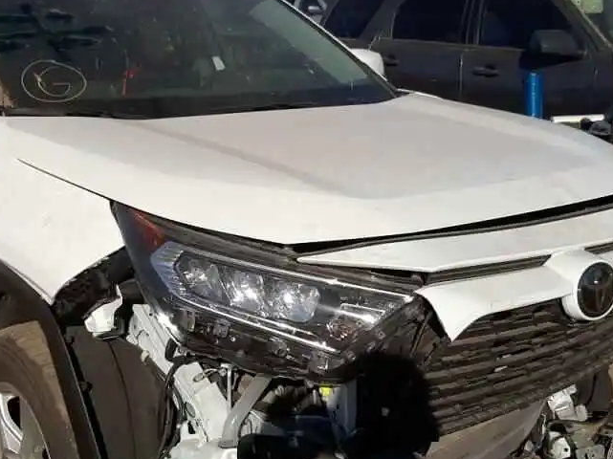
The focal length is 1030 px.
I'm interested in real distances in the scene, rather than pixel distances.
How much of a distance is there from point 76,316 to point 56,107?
87 cm

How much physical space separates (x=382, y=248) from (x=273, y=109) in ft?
3.72

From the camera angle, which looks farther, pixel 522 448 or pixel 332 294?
pixel 522 448

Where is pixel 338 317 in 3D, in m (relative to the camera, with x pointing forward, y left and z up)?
(2.35, -0.07, -0.20)

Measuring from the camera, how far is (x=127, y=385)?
2521 millimetres

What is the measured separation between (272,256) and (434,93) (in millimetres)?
5882

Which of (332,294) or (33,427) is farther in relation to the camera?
(33,427)

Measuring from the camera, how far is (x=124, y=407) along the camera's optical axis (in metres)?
2.50

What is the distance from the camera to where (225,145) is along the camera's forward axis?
2.83m

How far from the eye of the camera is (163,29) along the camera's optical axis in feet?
12.4

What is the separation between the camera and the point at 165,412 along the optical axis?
8.24 feet

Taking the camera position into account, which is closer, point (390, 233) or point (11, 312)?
point (390, 233)

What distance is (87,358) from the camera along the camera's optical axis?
255 centimetres

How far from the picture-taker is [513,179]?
8.82 ft

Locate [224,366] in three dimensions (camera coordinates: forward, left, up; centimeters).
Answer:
(239, 19, -32)

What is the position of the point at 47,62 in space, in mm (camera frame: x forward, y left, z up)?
(3336, 846, 545)

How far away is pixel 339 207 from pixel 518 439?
980 millimetres

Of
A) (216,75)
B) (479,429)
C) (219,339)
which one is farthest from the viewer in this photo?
(216,75)

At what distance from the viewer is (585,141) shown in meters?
3.24

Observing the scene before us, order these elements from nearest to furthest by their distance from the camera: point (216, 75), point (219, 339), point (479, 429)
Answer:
point (219, 339)
point (479, 429)
point (216, 75)

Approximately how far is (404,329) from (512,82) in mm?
5319

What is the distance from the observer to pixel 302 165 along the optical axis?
104 inches

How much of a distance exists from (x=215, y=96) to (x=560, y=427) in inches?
60.6
